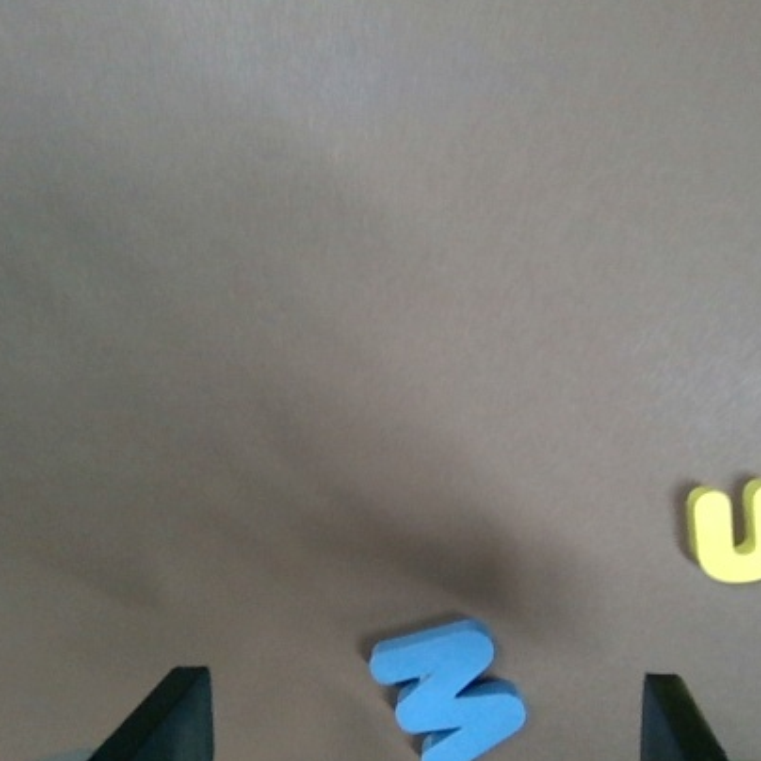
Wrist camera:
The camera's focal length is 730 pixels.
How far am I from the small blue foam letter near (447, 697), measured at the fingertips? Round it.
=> 1 inch.
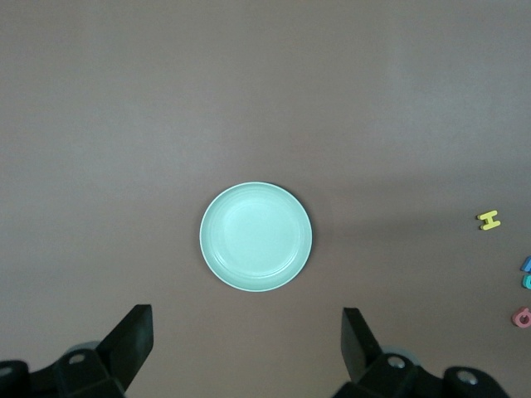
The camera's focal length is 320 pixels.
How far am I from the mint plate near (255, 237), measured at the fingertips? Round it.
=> 17 inches.
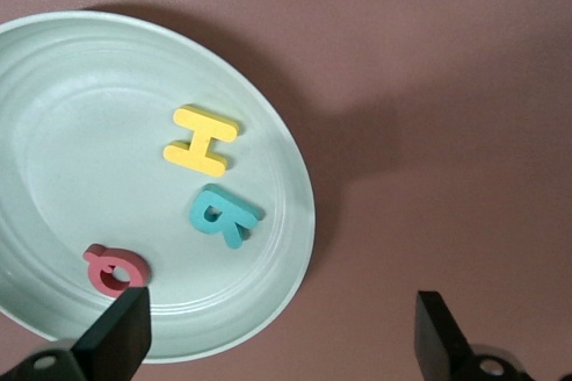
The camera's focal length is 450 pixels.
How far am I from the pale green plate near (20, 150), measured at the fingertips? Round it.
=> 7 inches.
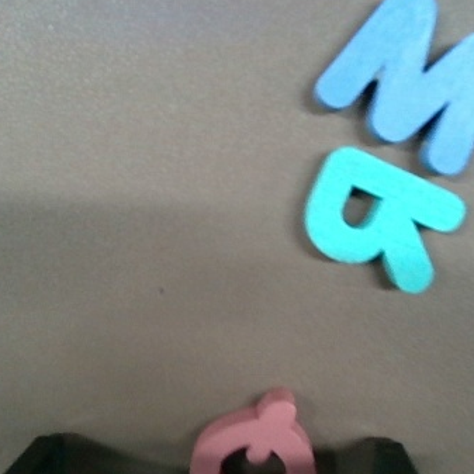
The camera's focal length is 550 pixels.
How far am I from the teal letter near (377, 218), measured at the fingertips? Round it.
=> 4 inches.
